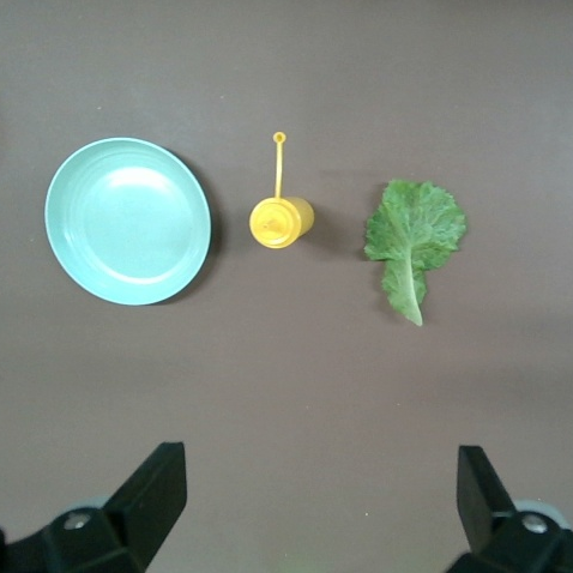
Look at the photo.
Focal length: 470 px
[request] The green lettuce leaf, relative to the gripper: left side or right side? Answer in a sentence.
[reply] To center on the green lettuce leaf, the arm must translate right.
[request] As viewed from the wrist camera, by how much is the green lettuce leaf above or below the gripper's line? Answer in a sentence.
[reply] In the end effector frame, the vertical misalignment between the approach axis and the green lettuce leaf is 8.4 cm up.
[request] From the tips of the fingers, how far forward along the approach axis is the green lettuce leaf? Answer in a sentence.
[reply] In the gripper's forward direction, the gap from the tips to the green lettuce leaf measures 40.2 cm.
